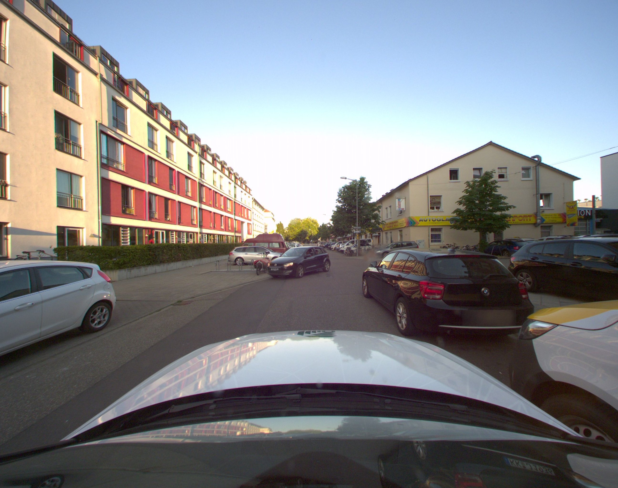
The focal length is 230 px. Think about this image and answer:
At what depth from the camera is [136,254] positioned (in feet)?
38.7

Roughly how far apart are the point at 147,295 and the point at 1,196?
38.6 ft

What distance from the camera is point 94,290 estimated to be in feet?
14.9

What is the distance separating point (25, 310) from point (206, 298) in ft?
13.5

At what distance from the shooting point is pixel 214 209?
37.6 metres

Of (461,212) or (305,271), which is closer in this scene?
(305,271)

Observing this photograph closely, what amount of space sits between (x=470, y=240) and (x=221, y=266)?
25.2 meters

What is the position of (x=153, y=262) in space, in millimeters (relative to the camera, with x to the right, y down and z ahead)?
(-9006, 1127, 13031)

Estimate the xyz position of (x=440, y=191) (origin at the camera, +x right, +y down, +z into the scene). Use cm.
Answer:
(1373, -541, 2505)

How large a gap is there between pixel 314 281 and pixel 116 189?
19527 mm

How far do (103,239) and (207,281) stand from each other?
1356 centimetres

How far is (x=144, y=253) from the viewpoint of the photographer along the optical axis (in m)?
12.2

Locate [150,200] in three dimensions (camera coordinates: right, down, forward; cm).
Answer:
(-1611, -413, 2289)

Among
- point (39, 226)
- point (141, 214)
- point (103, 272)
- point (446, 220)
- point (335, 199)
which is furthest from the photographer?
point (335, 199)

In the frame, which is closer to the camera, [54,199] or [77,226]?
[54,199]

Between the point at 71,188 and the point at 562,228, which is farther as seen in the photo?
the point at 562,228

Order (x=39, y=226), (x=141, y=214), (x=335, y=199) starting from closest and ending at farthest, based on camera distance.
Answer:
(x=39, y=226) < (x=141, y=214) < (x=335, y=199)

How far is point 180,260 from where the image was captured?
15812mm

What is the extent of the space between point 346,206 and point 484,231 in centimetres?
1387

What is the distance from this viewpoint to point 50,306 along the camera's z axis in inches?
147

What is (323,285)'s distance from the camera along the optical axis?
8.42 m

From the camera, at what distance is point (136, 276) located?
1156cm

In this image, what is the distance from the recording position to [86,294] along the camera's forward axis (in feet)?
14.4
